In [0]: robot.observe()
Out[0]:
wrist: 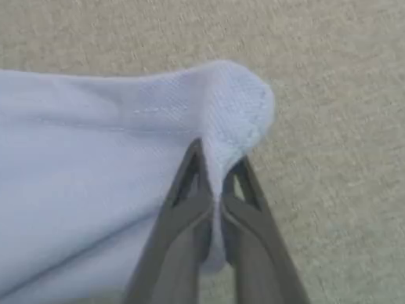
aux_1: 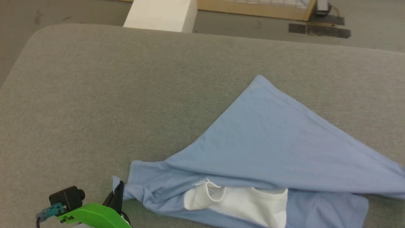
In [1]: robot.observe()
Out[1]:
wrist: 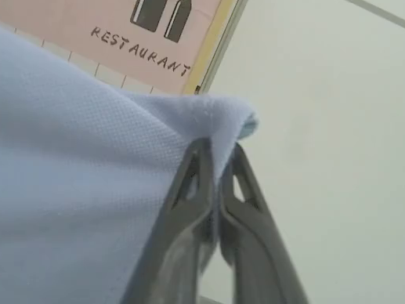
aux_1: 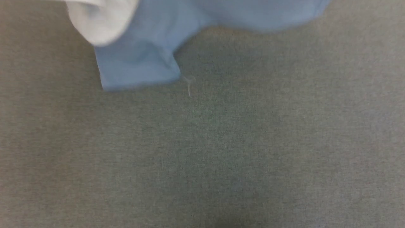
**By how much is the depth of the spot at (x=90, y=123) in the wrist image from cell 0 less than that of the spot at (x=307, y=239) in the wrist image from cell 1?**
826 mm

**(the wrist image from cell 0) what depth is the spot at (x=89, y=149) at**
153 mm

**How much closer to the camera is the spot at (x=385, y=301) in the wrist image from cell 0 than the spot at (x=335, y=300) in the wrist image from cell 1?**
920 mm

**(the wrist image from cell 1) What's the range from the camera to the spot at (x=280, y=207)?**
950 mm

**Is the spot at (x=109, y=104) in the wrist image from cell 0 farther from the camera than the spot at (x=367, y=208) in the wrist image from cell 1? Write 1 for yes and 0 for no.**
0

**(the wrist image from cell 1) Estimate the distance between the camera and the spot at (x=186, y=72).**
654 mm

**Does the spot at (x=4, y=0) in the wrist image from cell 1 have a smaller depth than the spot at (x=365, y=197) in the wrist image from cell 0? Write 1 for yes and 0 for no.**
0

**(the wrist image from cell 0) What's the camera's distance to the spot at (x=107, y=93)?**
153 mm

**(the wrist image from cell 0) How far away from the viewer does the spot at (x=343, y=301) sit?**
132 mm

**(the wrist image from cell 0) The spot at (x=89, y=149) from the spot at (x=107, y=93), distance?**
23 mm

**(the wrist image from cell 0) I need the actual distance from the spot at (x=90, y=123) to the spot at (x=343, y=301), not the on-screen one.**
113 mm

